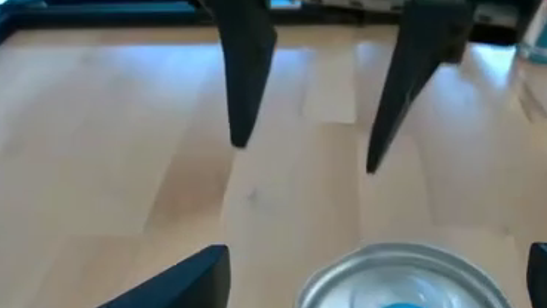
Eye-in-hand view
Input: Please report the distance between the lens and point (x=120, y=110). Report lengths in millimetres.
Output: Roughly 435mm.
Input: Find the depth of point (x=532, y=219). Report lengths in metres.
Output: Roughly 0.293m.
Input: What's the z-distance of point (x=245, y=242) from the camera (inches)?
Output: Roughly 11.9in.
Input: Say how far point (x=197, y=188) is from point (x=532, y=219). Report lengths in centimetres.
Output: Roughly 22.7cm.
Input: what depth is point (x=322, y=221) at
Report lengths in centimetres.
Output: Roughly 31.0cm.
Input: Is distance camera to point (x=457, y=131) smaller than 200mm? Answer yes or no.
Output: No.
